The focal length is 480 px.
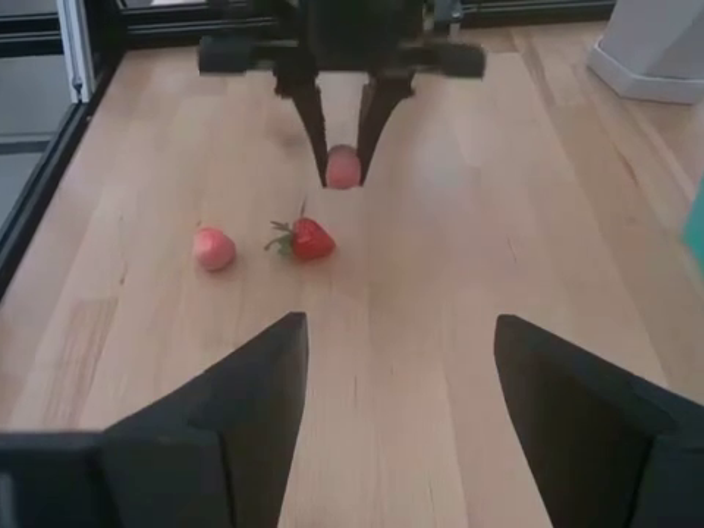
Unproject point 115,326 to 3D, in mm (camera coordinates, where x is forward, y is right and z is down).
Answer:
(345, -170, 45)

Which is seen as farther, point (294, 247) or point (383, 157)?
point (383, 157)

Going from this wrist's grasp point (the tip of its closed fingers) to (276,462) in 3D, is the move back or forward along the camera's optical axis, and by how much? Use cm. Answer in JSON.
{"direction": "back", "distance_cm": 2.7}

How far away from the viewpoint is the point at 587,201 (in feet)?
1.287

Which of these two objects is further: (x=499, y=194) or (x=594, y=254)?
(x=499, y=194)

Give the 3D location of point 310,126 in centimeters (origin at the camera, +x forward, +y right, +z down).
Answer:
(32.6, -2.8, -9.4)

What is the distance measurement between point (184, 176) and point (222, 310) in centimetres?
15.9

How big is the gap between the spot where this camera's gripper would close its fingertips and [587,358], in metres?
0.040

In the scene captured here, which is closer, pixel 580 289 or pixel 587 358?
pixel 587 358

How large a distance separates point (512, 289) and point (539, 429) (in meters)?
0.274

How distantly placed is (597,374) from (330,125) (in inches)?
17.07

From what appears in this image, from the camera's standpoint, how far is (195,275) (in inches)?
14.56

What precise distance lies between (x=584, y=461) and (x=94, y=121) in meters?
0.565

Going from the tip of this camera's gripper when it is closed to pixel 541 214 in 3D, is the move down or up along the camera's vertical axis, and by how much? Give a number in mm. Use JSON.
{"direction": "up", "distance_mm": 59}

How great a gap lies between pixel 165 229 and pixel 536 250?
0.991ft

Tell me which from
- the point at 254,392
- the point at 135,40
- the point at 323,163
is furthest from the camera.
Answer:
the point at 135,40

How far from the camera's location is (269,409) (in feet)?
0.252

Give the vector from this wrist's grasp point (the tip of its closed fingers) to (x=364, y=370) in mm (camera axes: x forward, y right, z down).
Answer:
(204, -5, 51)

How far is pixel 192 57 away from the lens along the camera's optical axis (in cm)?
57.3

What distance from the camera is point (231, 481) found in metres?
0.063

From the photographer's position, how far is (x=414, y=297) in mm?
345

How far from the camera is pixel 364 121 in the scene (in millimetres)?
333

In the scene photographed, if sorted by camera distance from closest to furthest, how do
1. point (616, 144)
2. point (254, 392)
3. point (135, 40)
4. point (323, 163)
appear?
point (254, 392) < point (323, 163) < point (616, 144) < point (135, 40)

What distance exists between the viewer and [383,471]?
27.3 centimetres

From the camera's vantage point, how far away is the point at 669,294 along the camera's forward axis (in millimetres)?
334

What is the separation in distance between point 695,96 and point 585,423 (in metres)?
0.525

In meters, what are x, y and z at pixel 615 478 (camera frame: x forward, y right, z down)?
(0.062, 0.035, 0.029)
